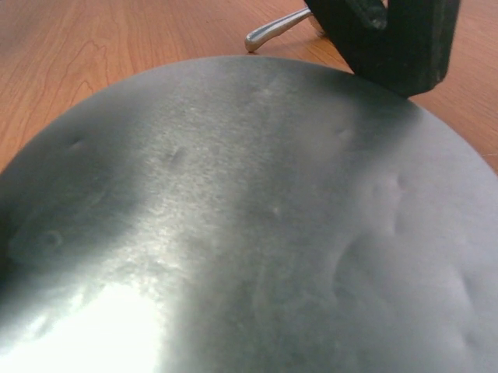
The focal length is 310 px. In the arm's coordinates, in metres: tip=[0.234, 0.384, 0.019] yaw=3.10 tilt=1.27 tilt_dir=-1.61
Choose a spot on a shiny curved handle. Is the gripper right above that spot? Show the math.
Shiny curved handle: pixel (274, 29)
Where the gripper would land: (252, 293)
Error right in the picture ~ 0.015 m
Error up in the picture ~ 0.229 m
Picture right, in the arm's axes = (cos(yaw), sin(yaw)) = (cos(3.10), sin(3.10)) = (-0.999, 0.042)
Picture up, in the arm's axes = (-sin(yaw), cos(yaw)) = (-0.042, -0.999)
Move = error right * picture right + error up * picture up = 0.015 * (-0.999, 0.042) + 0.229 * (-0.042, -0.999) = (-0.025, -0.228) m
New position = tip + move = (0.234, 0.384) + (-0.025, -0.228) = (0.209, 0.156) m
Distance to move = sqrt((-0.025)**2 + (-0.228)**2) = 0.229 m
Lined up (within 0.02 m)? 0.229 >= 0.02, so no
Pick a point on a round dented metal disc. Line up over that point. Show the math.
Round dented metal disc: pixel (227, 214)
Where the gripper would land: (252, 293)
Error right in the picture ~ -0.002 m
Error up in the picture ~ -0.018 m, after correcting for the viewing angle (in raw pixels, the point is above the landing spot)
Picture right, in the arm's axes = (cos(yaw), sin(yaw)) = (cos(3.10), sin(3.10)) = (-0.999, 0.042)
Picture up, in the arm's axes = (-sin(yaw), cos(yaw)) = (-0.042, -0.999)
Move = error right * picture right + error up * picture up = -0.002 * (-0.999, 0.042) + (-0.018) * (-0.042, -0.999) = (0.003, 0.018) m
New position = tip + move = (0.234, 0.384) + (0.003, 0.018) = (0.237, 0.402) m
Distance to move = sqrt(0.003**2 + 0.018**2) = 0.018 m
Lined up before moving (within 0.02 m)? 0.018 < 0.02, so yes
